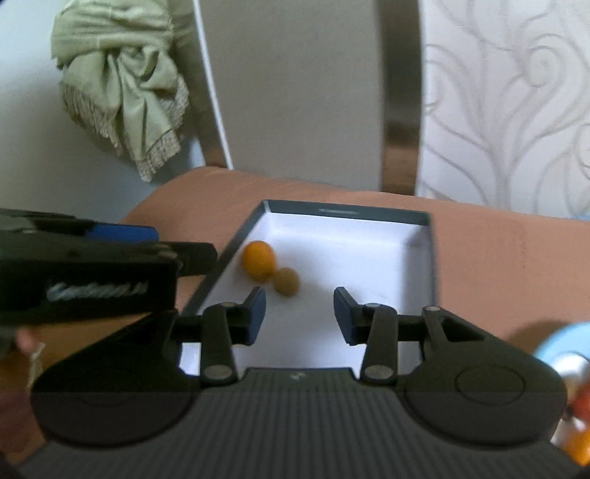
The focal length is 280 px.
How much farther away does the small brownish fruit near (287, 280) sit than pixel (97, 315)?
Answer: 16.4 cm
How much farther away does pixel (219, 158) sit than pixel (314, 38)?
Answer: 19.5 cm
How much farther away does pixel (397, 137) sit than pixel (525, 301)?
Answer: 15.4 cm
Give me the direct distance from pixel (219, 158) to pixel (262, 263).
Answer: 32.3 cm
Please tell me the depth of pixel (262, 263) as seen from the camera.
Answer: 24.1 cm
What is the Euclidean distance between pixel (397, 137) and the small brownish fruit near (287, 280)?
Answer: 25.0 cm
Distance of pixel (290, 8) from the lens?
Answer: 27.3 cm
